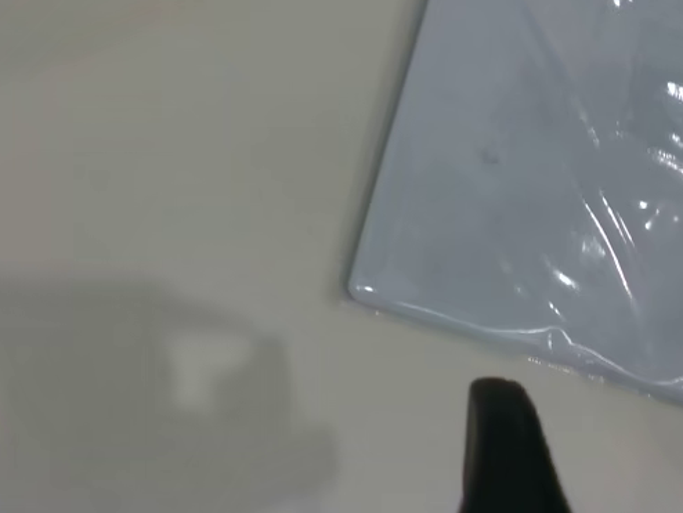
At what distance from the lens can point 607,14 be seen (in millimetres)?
426

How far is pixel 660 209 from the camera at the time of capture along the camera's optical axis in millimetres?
415

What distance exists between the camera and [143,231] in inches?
14.09

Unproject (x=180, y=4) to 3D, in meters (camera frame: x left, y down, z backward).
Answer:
(0.071, -0.111, -0.375)

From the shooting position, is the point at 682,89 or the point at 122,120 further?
the point at 682,89

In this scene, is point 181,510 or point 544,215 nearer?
point 181,510

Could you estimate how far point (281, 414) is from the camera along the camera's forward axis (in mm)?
363

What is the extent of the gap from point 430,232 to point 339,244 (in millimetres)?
44

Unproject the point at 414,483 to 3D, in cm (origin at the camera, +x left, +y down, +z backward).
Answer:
(-3.2, 10.0, -37.5)

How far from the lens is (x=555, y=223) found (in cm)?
40.6

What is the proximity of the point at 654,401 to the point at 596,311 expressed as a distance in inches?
2.03

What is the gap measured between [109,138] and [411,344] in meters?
0.16

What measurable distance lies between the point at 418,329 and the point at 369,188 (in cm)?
6.8

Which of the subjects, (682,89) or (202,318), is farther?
(682,89)

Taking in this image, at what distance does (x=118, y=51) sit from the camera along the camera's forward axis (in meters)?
0.37

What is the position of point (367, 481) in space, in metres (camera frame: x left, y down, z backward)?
(-0.011, 0.098, -0.369)

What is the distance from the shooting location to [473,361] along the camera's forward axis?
0.39 meters

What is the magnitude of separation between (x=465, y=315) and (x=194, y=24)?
0.18 meters

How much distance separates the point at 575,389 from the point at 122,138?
0.774ft

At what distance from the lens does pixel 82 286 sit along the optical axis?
34.9cm

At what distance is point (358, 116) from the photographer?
390 mm
